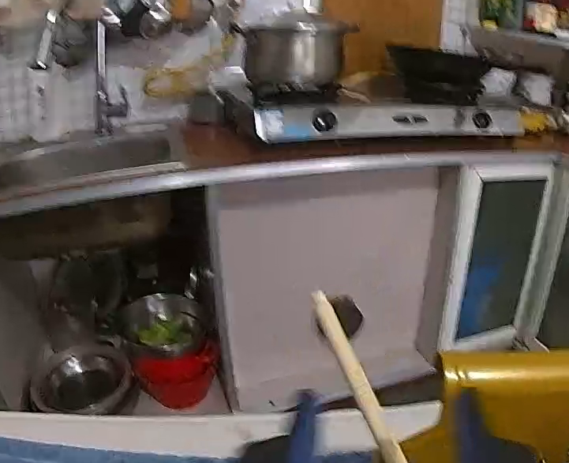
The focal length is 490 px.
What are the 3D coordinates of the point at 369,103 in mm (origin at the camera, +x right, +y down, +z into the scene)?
(186, -296, 1084)

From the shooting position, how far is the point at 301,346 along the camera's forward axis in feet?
3.997

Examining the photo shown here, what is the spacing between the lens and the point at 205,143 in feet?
3.619

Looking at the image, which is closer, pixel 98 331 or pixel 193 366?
pixel 193 366

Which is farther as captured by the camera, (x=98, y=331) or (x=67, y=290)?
(x=67, y=290)

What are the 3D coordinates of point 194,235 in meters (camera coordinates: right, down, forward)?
(-0.206, 0.007, 1.103)

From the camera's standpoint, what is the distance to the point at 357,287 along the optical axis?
3.952 feet

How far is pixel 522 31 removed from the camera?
54.80 inches

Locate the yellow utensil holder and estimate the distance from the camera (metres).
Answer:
(552, 404), 0.156 metres

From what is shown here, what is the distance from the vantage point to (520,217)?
1.197 meters

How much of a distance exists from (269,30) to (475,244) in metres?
0.739

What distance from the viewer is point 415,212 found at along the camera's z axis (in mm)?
1160

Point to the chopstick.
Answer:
[398,453]

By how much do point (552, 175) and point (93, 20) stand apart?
1270mm

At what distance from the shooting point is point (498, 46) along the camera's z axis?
1.565 metres

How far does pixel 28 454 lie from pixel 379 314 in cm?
107.5

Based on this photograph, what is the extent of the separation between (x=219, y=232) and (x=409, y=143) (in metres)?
0.462

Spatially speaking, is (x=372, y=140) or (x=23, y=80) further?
(x=23, y=80)

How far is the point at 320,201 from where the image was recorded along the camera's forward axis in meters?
1.054
